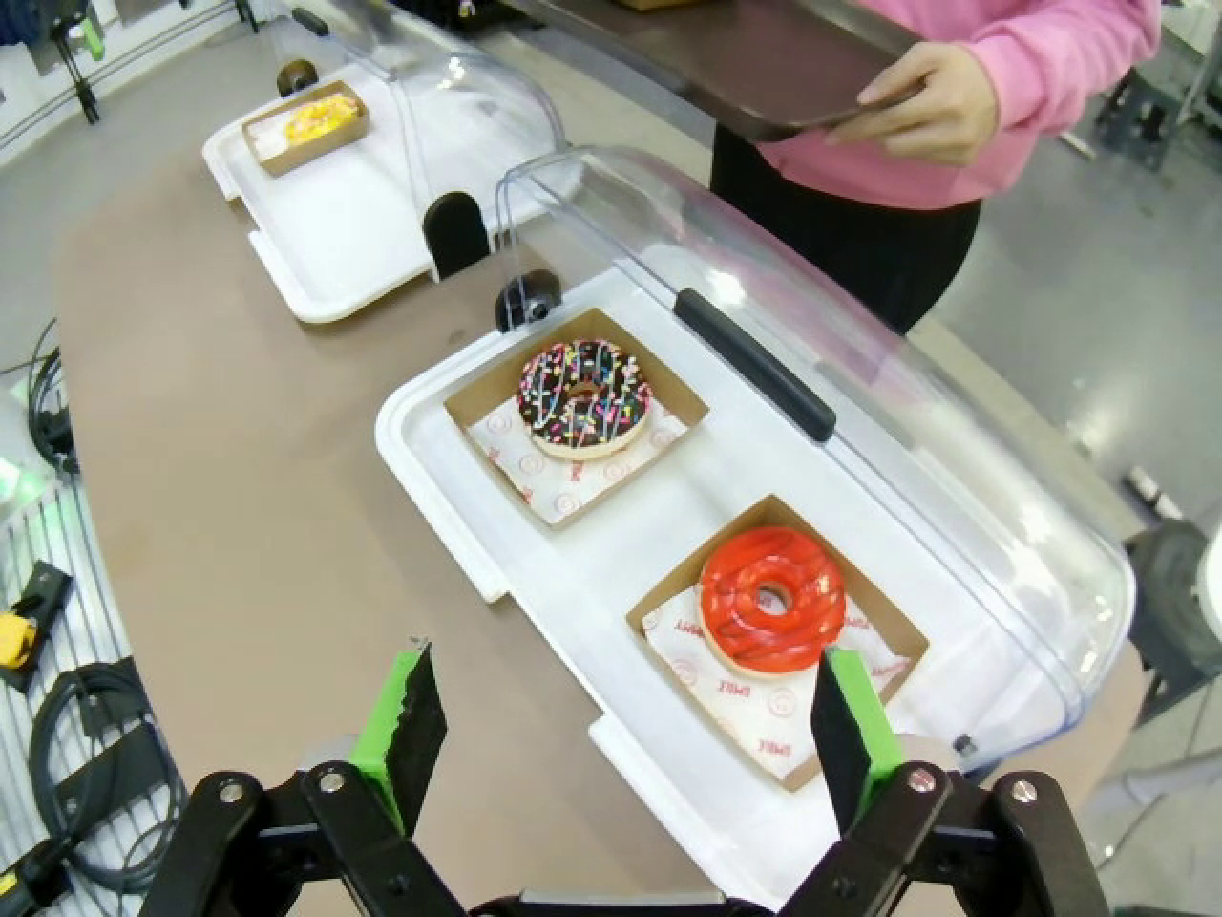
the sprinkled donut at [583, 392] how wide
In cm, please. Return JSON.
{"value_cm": 8.9}
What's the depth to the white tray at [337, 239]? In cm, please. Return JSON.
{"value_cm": 61.8}
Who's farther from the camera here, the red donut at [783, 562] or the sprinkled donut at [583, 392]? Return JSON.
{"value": "sprinkled donut"}
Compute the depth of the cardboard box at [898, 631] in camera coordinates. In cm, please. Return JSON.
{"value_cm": 40.2}
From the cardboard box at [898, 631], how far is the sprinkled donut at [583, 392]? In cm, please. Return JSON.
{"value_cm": 26.4}
